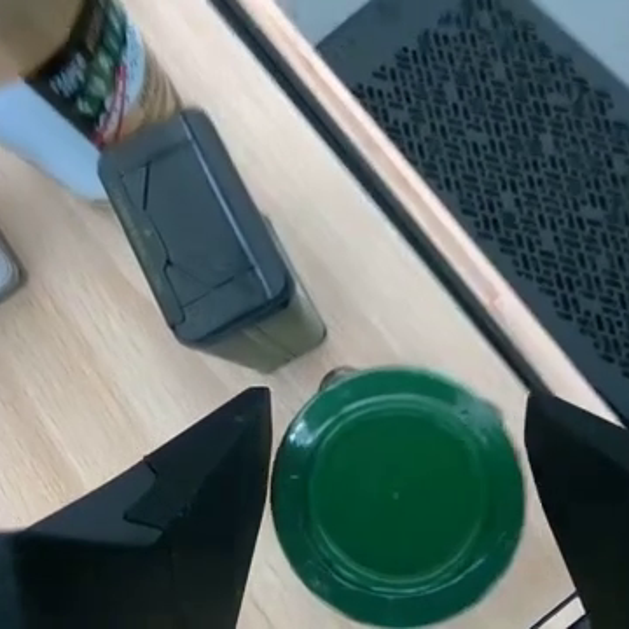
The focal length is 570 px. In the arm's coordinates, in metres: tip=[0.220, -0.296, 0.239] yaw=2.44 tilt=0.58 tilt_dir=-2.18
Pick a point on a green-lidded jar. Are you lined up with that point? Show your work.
Green-lidded jar: pixel (399, 483)
Spot straight below the gripper: (403, 414)
Offset right in the picture ≈ -0.002 m
Offset up in the picture ≈ -0.012 m
Picture right, in the arm's axes = (cos(yaw), sin(yaw)) = (cos(2.44), sin(2.44)) = (-0.764, 0.645)
Picture up, in the arm's axes = (-sin(yaw), cos(yaw)) = (-0.645, -0.764)
Move = offset right × picture right + offset up × picture up = -0.002 × (-0.764, 0.645) + (-0.012) × (-0.645, -0.764) = (0.009, 0.008) m
Target = tip + move = (0.220, -0.296) + (0.009, 0.008) = (0.229, -0.288) m
Length of the move = √(0.009² + 0.008²) = 0.012 m
Lined up (within 0.02 m)? 0.012 < 0.02, so yes
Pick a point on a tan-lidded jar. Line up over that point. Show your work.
Tan-lidded jar: pixel (41, 69)
Spot straight below the gripper: (403, 414)
Offset right in the picture ≈ -0.089 m
Offset up in the picture ≈ 0.086 m
Picture right, in the arm's axes = (cos(yaw), sin(yaw)) = (cos(2.44), sin(2.44)) = (-0.764, 0.645)
Picture up, in the arm's axes = (-sin(yaw), cos(yaw)) = (-0.645, -0.764)
Move = offset right × picture right + offset up × picture up = -0.089 × (-0.764, 0.645) + 0.086 × (-0.645, -0.764) = (0.013, -0.123) m
Target = tip + move = (0.220, -0.296) + (0.013, -0.123) = (0.233, -0.419) m
Length of the move = √(0.013² + (-0.123)²) = 0.124 m
Lined up before the move (within 0.02 m)? 0.124 ≥ 0.02, so no
